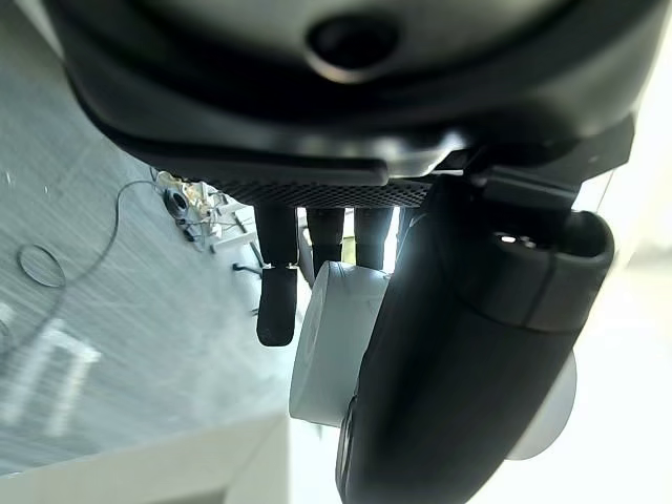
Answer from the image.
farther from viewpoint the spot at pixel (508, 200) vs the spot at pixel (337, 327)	spot at pixel (337, 327)
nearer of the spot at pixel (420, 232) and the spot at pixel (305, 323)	spot at pixel (420, 232)
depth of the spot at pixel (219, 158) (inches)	2.7
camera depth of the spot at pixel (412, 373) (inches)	2.7
